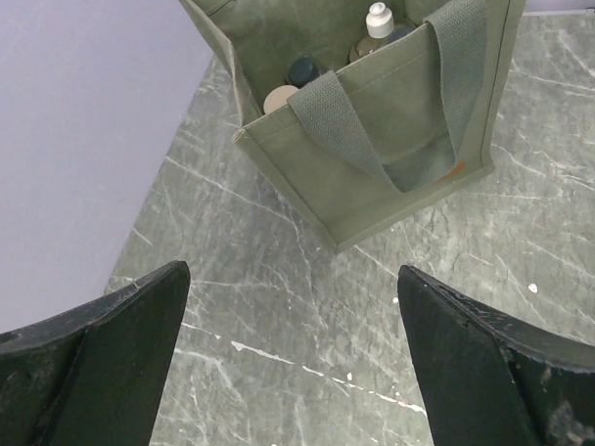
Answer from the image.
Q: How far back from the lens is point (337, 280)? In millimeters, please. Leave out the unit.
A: 531
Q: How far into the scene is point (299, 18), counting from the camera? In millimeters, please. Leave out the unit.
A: 445
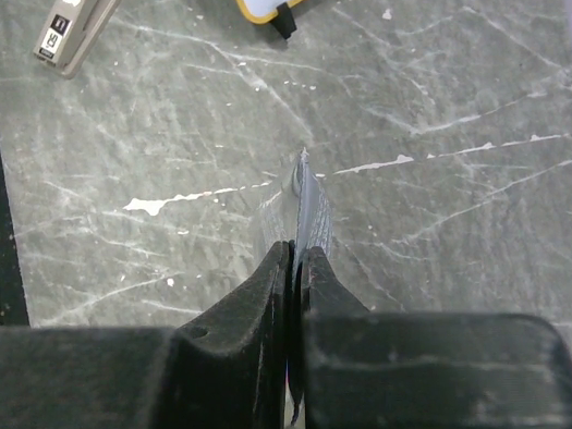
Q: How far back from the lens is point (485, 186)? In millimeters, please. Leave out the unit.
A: 523
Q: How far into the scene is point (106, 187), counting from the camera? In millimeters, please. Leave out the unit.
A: 447
